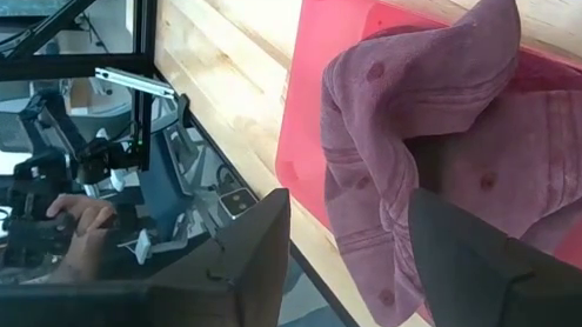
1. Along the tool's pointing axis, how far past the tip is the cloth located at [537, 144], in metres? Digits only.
0.062
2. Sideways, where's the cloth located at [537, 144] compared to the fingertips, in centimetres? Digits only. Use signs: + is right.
8.8
